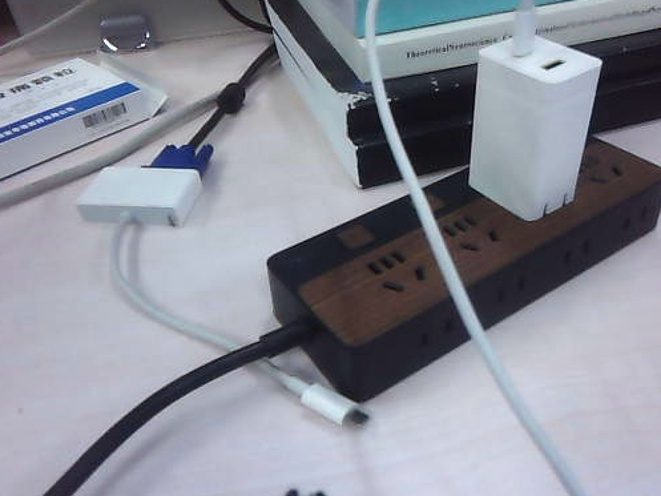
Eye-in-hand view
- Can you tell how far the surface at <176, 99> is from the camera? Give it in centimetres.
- 47.8 cm
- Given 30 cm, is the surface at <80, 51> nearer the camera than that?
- No
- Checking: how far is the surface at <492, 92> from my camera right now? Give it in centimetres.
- 25.8 cm
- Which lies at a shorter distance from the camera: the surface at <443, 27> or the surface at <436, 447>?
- The surface at <436, 447>
